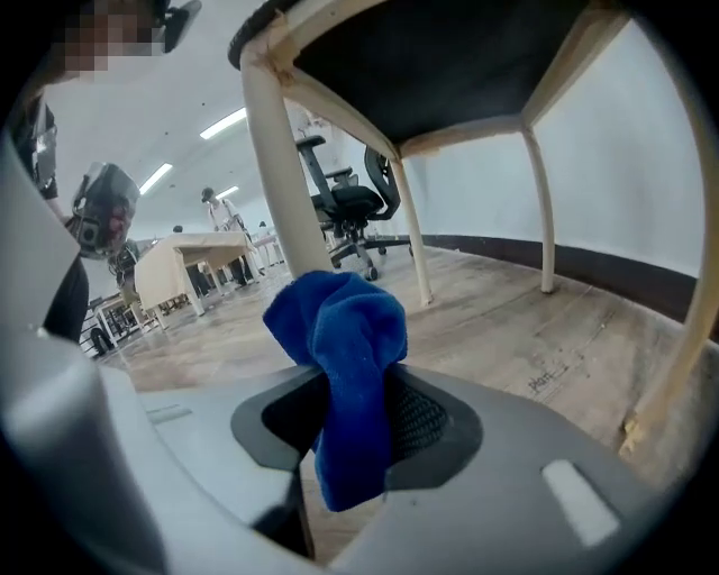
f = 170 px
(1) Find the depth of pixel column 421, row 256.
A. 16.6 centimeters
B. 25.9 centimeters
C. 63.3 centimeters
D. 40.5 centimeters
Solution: D
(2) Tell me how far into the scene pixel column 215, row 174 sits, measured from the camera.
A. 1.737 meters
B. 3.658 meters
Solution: B
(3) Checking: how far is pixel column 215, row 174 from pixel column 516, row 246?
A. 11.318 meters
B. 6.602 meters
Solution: B
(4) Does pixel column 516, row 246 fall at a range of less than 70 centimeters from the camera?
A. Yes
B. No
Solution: A
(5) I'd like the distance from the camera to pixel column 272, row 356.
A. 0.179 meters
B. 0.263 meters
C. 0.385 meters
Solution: C
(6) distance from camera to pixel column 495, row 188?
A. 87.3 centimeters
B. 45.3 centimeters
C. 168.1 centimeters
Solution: B
